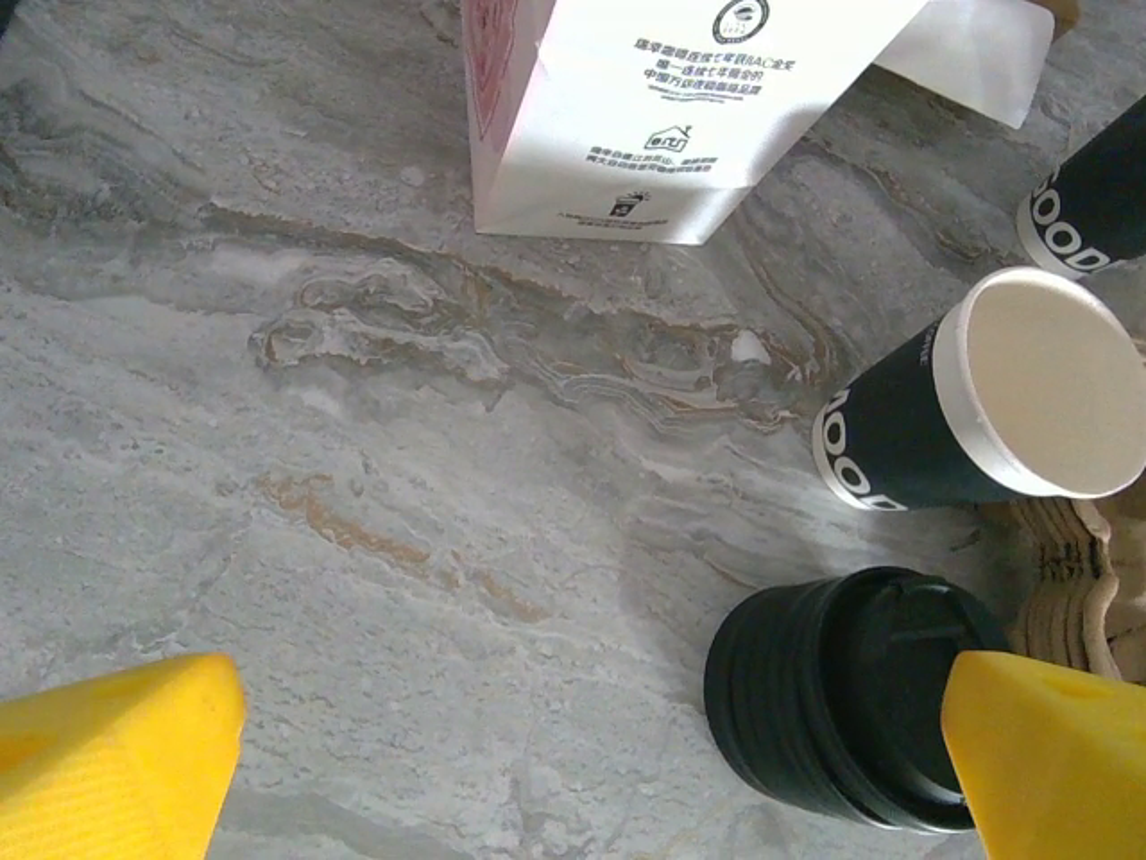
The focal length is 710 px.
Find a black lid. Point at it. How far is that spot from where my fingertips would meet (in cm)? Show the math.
Where the fingertips would meet: pixel (591, 695), depth ~ 9.3 cm
Black lid: pixel (901, 631), depth ~ 23.9 cm
Ahead = object depth - fingertip depth = 23.9 - 9.3 = 14.6 cm
Right of the fingertips ~ 10.8 cm
Down from the fingertips ~ 3.4 cm
Total distance = sqrt(ahead**2 + right**2 + down**2) = sqrt(14.6**2 + 10.8**2 + 3.4**2) = 18.5 cm
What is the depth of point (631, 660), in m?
0.290
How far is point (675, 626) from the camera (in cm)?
29.9
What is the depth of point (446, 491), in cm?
28.8
